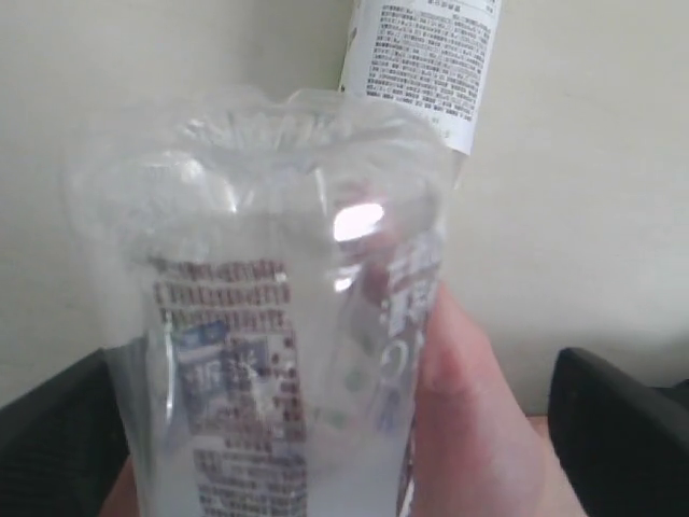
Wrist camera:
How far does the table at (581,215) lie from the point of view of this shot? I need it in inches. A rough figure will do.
Somewhere near 11 inches.
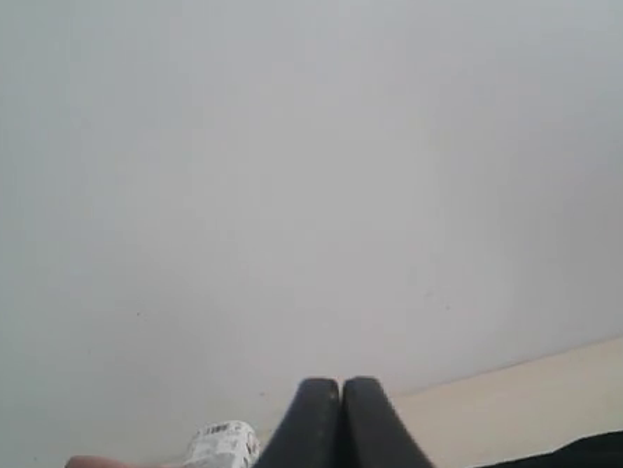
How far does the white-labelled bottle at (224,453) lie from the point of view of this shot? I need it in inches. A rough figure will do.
Somewhere near 22 inches.
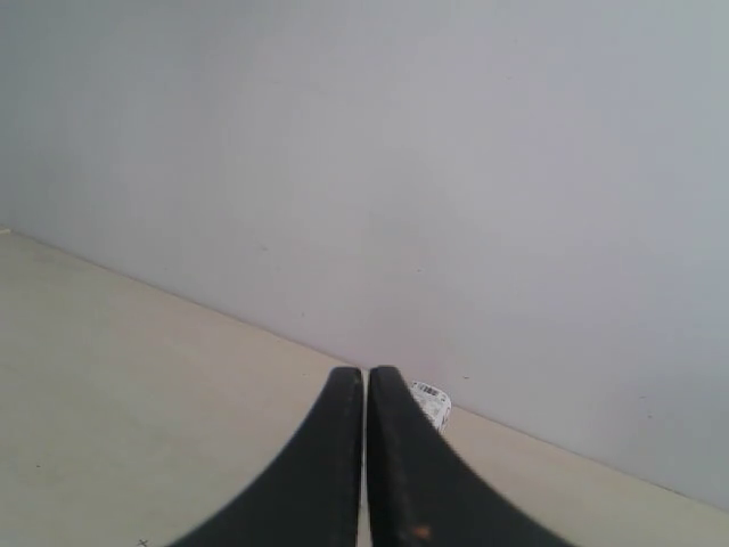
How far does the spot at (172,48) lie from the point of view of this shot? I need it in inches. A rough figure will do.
Somewhere near 31 inches.
